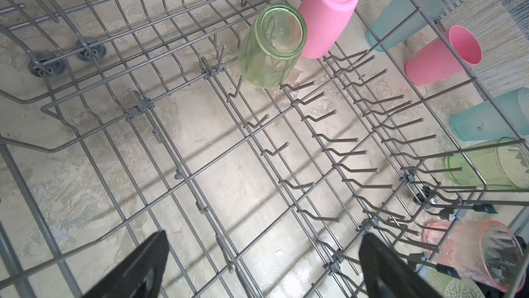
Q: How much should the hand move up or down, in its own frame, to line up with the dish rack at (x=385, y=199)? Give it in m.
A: down 0.19 m
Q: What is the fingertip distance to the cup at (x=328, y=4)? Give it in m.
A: 0.27 m
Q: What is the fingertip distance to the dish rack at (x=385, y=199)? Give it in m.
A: 0.36 m
